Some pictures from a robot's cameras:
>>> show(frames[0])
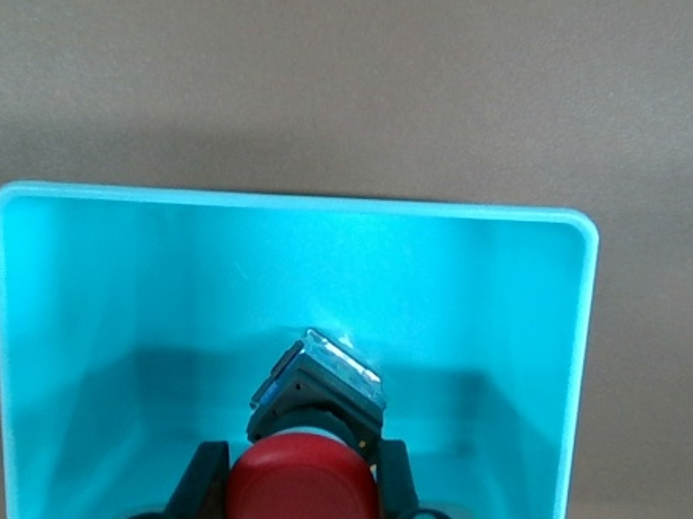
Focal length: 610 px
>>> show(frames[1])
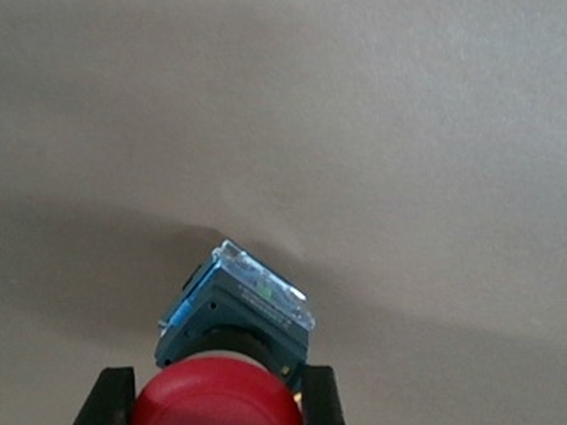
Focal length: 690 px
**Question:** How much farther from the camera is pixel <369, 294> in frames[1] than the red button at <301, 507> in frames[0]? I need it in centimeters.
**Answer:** 9.6 centimetres

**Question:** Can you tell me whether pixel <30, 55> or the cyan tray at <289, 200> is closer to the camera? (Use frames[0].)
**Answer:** the cyan tray at <289, 200>

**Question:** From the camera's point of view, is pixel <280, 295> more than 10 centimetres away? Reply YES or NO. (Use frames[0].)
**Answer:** YES

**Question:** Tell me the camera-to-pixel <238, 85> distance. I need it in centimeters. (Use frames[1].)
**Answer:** 21.7 centimetres

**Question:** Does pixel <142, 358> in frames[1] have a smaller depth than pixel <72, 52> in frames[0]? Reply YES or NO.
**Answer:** NO

